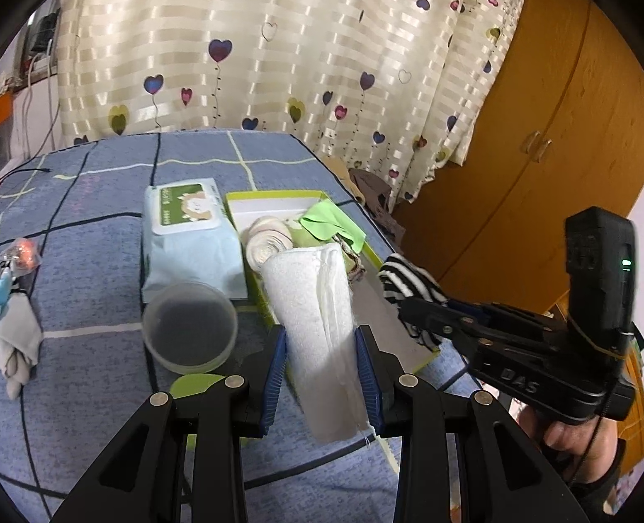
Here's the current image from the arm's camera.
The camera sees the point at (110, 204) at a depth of 10 inches.
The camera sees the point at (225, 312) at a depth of 7 inches.
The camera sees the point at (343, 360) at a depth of 4 inches.
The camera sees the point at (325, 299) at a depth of 5 inches.
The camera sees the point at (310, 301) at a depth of 5 inches.
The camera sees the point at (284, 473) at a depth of 6 inches.
